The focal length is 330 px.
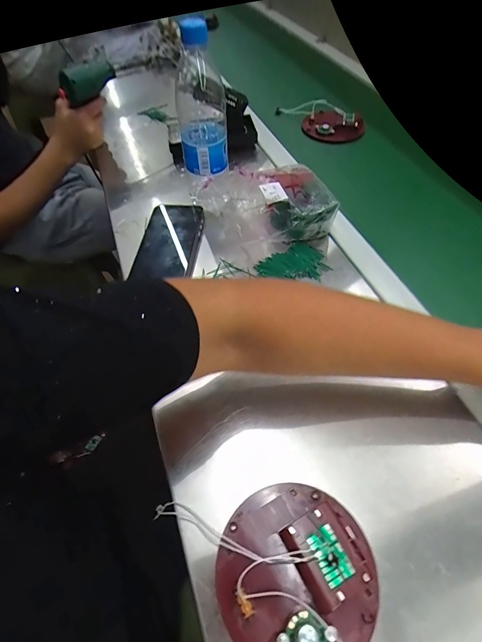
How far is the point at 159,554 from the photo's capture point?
0.970 feet

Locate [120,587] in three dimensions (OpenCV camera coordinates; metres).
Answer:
(-0.101, 0.224, 0.279)

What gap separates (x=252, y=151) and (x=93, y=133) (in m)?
0.292

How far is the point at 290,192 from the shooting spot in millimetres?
439

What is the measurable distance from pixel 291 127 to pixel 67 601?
2.679ft

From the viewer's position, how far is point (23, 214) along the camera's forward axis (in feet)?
2.495

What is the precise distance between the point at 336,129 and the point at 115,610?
0.760 meters

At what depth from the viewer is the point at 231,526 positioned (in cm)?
27.8

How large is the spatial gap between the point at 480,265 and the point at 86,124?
2.732 feet

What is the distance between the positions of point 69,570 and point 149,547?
0.204 feet

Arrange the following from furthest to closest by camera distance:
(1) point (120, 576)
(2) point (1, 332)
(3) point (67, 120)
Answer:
(3) point (67, 120), (1) point (120, 576), (2) point (1, 332)

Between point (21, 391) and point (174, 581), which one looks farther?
point (174, 581)

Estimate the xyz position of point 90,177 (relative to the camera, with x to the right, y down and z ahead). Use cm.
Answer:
(-38.4, -36.7, 85.0)

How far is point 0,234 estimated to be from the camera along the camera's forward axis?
0.747 meters

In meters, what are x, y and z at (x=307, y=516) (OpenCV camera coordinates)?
(0.053, 0.156, 0.266)

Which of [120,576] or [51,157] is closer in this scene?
[120,576]

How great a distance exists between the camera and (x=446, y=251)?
0.760 meters

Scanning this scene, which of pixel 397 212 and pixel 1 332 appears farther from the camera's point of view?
pixel 397 212

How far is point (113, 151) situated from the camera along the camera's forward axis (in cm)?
61.9

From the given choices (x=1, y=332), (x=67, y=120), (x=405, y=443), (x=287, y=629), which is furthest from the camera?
(x=67, y=120)

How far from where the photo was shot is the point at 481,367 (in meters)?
0.285

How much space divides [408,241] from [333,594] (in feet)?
2.491

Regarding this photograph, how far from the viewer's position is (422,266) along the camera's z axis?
2.619 ft
